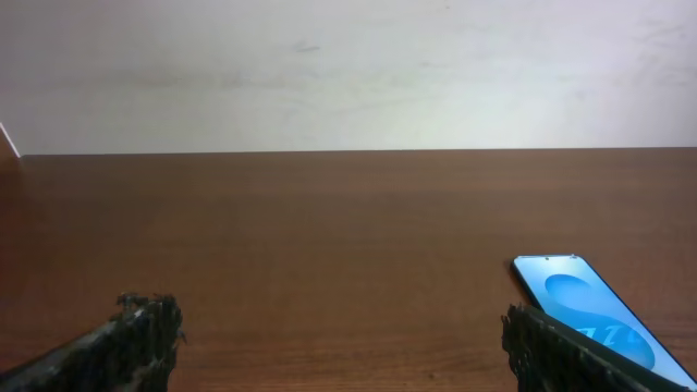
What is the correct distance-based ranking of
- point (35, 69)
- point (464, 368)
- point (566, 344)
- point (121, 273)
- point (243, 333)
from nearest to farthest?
point (566, 344) → point (464, 368) → point (243, 333) → point (121, 273) → point (35, 69)

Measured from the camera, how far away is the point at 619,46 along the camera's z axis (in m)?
0.546

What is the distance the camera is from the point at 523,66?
0.558 meters

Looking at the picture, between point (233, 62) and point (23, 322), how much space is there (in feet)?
1.347

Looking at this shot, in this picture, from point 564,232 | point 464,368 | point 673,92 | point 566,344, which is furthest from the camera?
point 673,92

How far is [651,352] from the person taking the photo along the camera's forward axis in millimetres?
267

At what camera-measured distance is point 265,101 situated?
575 millimetres

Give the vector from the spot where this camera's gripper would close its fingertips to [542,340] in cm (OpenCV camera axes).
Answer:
(4.8, 0.1, -1.1)

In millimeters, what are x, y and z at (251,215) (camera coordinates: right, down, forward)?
(-125, 23, 449)

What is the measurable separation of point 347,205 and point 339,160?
0.139 meters

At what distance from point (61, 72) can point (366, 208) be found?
1.707 ft

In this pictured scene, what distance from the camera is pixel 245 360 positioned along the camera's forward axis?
0.272 metres

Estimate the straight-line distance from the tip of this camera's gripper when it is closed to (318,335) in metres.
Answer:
0.215

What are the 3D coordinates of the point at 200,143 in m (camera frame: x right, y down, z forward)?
(-0.256, -0.092, 0.607)

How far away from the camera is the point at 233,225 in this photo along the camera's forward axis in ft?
1.402

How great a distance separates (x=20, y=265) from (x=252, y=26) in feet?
1.345

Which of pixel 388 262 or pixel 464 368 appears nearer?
pixel 464 368

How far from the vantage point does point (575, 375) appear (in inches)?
2.90

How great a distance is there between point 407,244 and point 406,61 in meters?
0.306

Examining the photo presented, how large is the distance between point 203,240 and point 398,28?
0.404 meters

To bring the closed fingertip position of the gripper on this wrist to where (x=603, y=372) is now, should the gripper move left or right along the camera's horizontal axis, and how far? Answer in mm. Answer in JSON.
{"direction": "right", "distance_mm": 49}

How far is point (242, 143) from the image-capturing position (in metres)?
0.609

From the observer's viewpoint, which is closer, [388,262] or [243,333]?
[243,333]

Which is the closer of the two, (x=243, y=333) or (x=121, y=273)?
(x=243, y=333)

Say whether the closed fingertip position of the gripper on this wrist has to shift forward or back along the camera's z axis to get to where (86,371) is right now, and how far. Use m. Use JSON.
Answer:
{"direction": "back", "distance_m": 0.031}

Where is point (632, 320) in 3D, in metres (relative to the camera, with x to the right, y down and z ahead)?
(0.236, 0.104, 0.292)

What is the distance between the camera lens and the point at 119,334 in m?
0.073
